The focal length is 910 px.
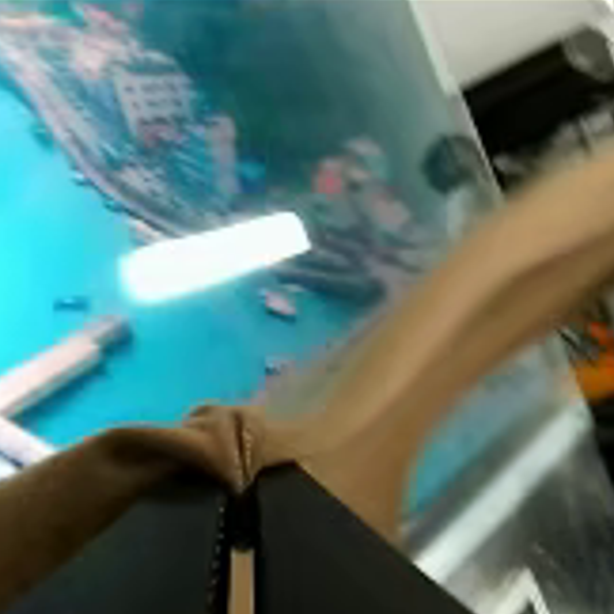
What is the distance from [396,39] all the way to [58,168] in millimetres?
633

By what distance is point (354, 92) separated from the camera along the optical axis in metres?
1.028

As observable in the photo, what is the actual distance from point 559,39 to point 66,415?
2.424 metres

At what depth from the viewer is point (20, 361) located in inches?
22.26

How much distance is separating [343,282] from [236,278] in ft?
0.512

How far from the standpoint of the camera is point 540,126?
3.010 m

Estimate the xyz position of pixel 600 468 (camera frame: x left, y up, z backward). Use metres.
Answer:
(-0.396, -0.218, -1.260)

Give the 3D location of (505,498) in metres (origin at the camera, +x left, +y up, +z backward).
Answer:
(-0.218, -0.211, -1.017)

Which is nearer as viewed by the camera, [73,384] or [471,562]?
[73,384]

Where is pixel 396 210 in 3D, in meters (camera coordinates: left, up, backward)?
(-0.097, 0.106, -1.014)

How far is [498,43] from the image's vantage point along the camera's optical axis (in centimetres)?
267.4

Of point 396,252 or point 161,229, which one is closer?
point 161,229

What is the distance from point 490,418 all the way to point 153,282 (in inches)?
20.04

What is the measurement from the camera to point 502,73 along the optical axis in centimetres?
282.6

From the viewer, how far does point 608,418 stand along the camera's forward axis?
2006mm

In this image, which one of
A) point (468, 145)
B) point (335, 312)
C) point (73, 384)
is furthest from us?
point (468, 145)

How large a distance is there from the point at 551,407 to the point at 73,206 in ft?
2.465

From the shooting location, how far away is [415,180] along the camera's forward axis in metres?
1.070

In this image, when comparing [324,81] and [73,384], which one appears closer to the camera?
[73,384]

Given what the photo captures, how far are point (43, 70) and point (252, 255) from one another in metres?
0.232

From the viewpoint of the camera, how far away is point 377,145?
3.372ft

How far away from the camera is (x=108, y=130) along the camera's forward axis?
2.289ft

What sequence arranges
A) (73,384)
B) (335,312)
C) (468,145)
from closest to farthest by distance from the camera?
(73,384), (335,312), (468,145)
